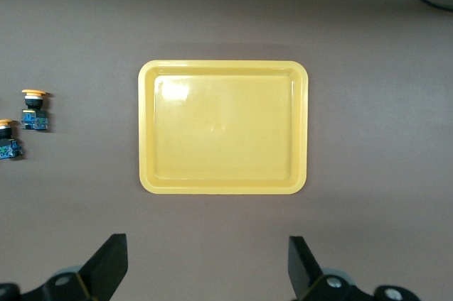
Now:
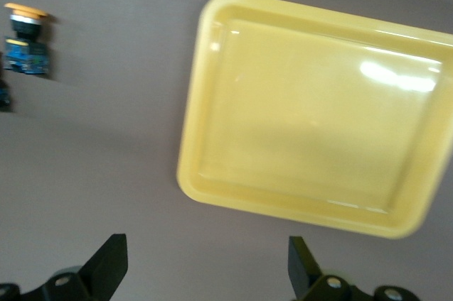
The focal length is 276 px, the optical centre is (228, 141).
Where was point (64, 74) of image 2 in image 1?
[58, 127]
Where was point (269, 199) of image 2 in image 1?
[205, 185]
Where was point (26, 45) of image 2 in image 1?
[34, 112]
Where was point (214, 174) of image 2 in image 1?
[166, 175]
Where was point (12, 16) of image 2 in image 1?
[26, 97]
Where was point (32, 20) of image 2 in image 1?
[37, 97]
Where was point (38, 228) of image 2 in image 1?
[46, 243]
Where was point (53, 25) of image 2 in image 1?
[50, 98]
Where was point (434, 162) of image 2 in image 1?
[302, 137]
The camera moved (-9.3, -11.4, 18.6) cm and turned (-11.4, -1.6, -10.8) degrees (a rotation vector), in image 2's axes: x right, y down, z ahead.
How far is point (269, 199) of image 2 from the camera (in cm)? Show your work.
In image 1: (205, 185)
Lens distortion: small
Corrected for the turn = (205, 185) rotated by (11.4, 1.6, 10.8) degrees = (210, 126)
Disparity in y = 126 - 199 = -73 px
Pixels from centre = 126 - 141 = -15 px
Depth = (focal length * move down - pixels from centre * move ahead) / disparity = (276 * (-11.4) - (-15) * 18.6) / (-73) = (-3146.4 - (-279)) / (-73) = -2867.4 / (-73) = 39.3 cm
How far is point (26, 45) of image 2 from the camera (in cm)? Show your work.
In image 1: (34, 112)
Lens distortion: small
Corrected for the turn = (34, 112) rotated by (11.4, 1.6, 10.8) degrees = (49, 19)
Disparity in y = 19 - 45 = -26 px
Pixels from centre = 19 - 141 = -122 px
Depth = (focal length * move down - pixels from centre * move ahead) / disparity = (276 * (-11.4) - (-122) * 18.6) / (-26) = (-3146.4 - (-2269.2)) / (-26) = -877.2 / (-26) = 33.7 cm
